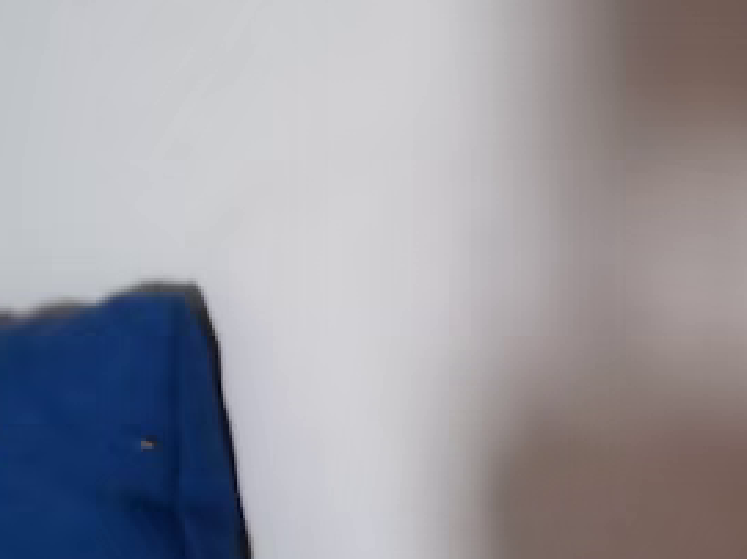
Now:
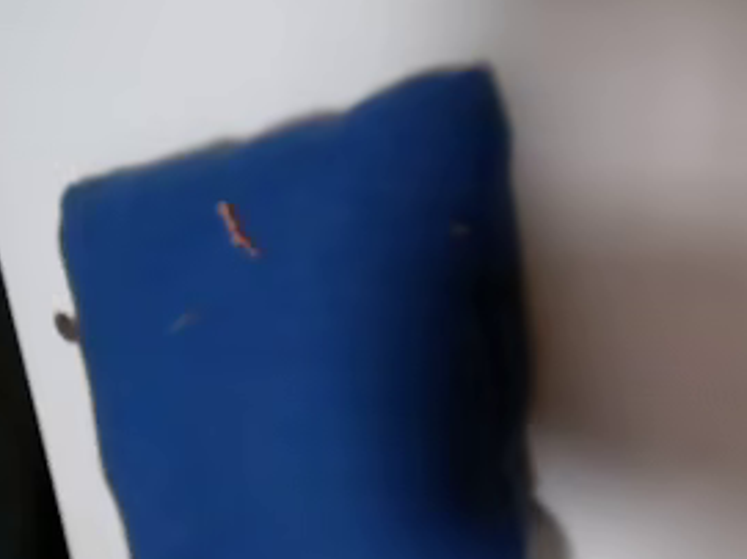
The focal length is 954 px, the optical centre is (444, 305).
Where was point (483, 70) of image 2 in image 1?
[195, 291]
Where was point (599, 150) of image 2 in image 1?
[293, 376]
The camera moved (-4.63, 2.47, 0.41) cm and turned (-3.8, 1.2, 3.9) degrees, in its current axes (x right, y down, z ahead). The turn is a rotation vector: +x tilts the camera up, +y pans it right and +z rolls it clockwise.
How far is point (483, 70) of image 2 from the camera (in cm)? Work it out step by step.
Match in image 1: (195, 291)
Lens distortion: small
With the camera's turn undone = (195, 291) rotated by (3.8, -1.2, -3.9) degrees = (170, 245)
Disparity in x = 170 - 483 = -313 px
Pixels from centre = 170 - 444 = -274 px
Depth = (focal length * move right - pixels from centre * move ahead) / disparity = (954 * (-4.63) - (-274) * 0.41) / (-313) = (-4417.02 - (-112.34)) / (-313) = -4304.68 / (-313) = 13.8 cm
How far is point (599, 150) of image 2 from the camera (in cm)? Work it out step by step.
Match in image 1: (293, 376)
Lens distortion: small
With the camera's turn undone = (293, 376) rotated by (3.8, -1.2, -3.9) degrees = (276, 324)
Disparity in x = 276 - 599 = -323 px
Pixels from centre = 276 - 444 = -168 px
Depth = (focal length * move right - pixels from centre * move ahead) / disparity = (954 * (-4.63) - (-168) * 0.41) / (-323) = (-4417.02 - (-68.88)) / (-323) = -4348.14 / (-323) = 13.5 cm
